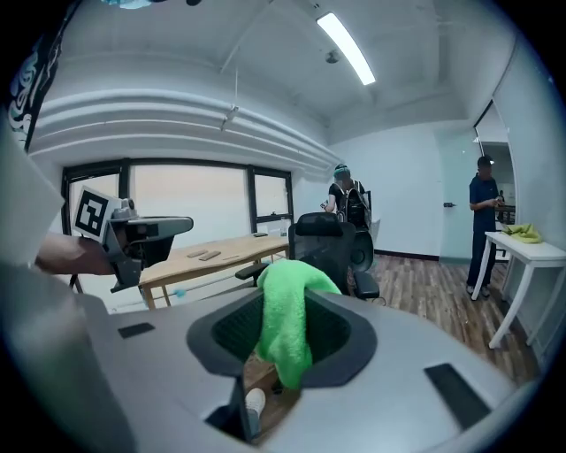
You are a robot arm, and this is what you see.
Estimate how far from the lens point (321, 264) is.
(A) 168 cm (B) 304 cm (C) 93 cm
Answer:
(C) 93 cm
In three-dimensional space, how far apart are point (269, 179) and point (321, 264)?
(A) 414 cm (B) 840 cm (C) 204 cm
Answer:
(C) 204 cm
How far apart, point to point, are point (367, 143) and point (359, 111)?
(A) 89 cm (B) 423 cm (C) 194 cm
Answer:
(A) 89 cm
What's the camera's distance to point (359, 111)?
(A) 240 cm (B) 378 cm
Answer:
(A) 240 cm
